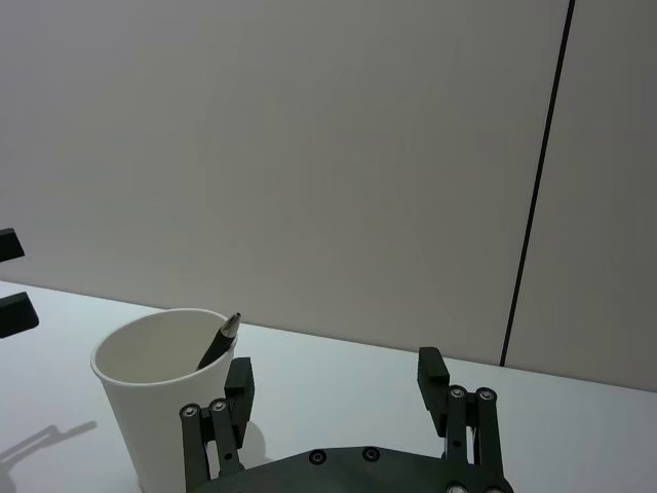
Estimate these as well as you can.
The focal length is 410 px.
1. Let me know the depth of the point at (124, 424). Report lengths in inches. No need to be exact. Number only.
10
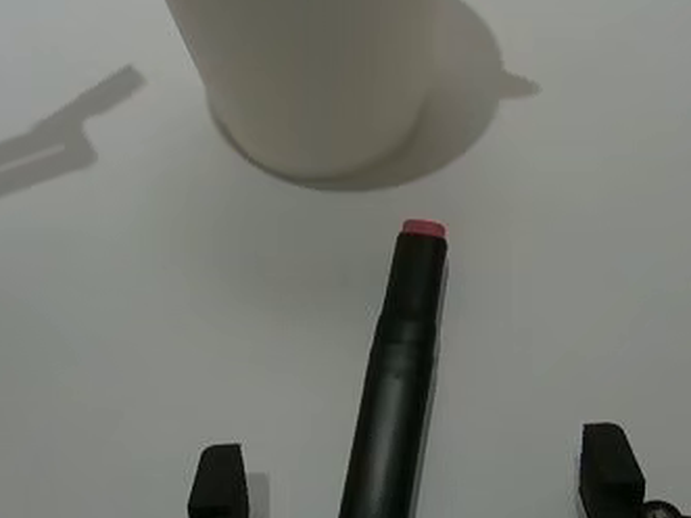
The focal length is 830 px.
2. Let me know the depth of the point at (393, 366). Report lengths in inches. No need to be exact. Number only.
8
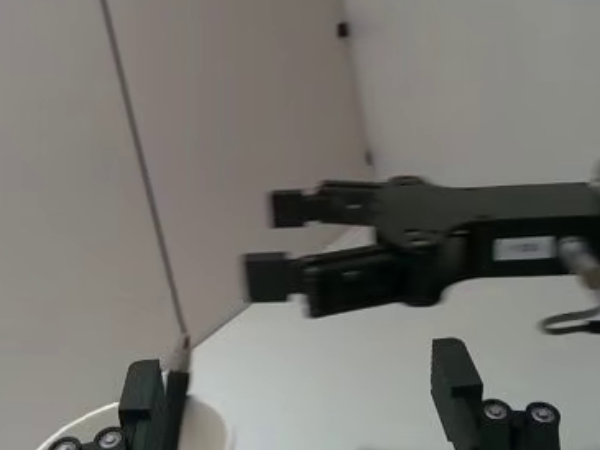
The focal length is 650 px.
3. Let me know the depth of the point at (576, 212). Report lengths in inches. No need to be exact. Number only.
10
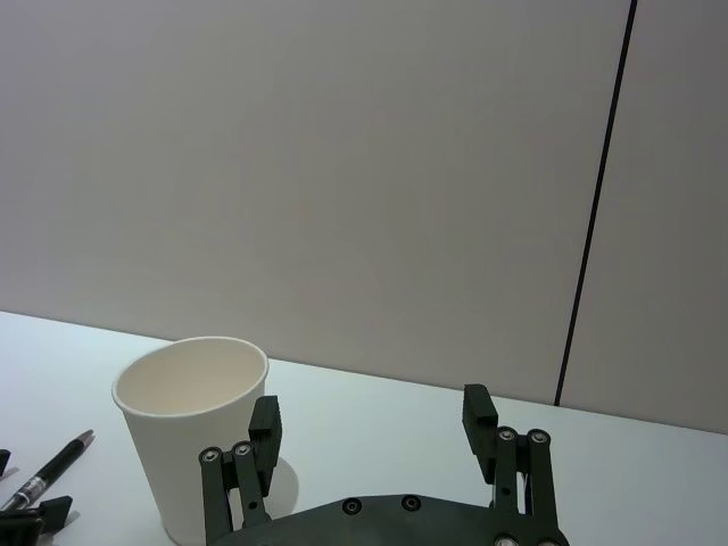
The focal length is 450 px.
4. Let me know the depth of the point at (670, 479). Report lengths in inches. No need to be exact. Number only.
14
